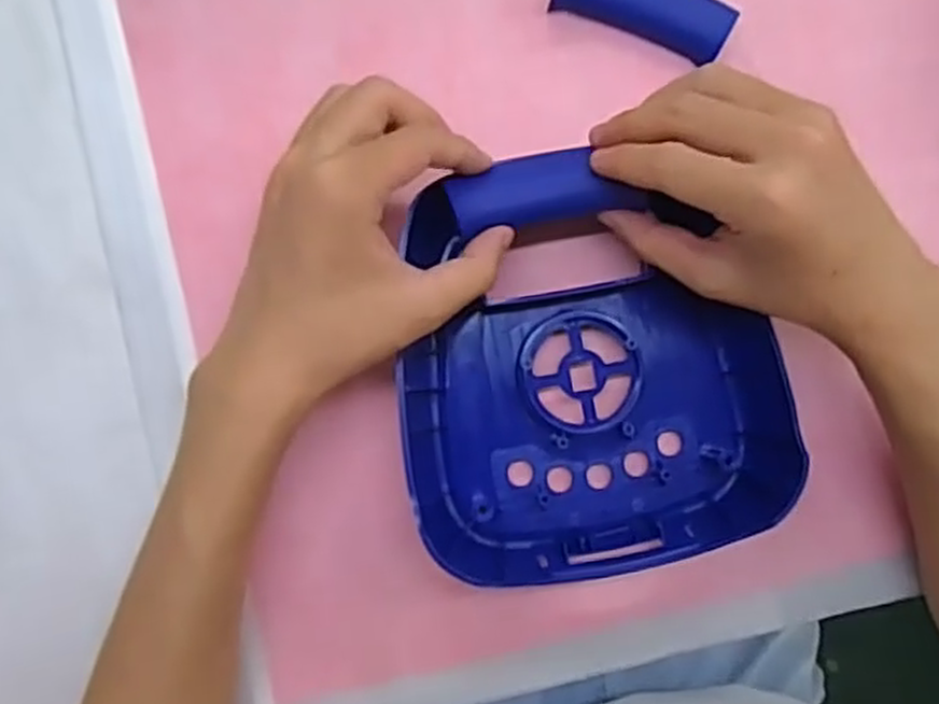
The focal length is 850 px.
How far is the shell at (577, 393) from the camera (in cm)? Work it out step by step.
Opposite edges: (577, 147), (577, 582)
Real span ≈ 19.4 cm
Span in the image = 582 - 147 = 435 px
Distance from the camera = focal length * real span / span in the image = 850 * 19.4 / 435 = 37.9 cm
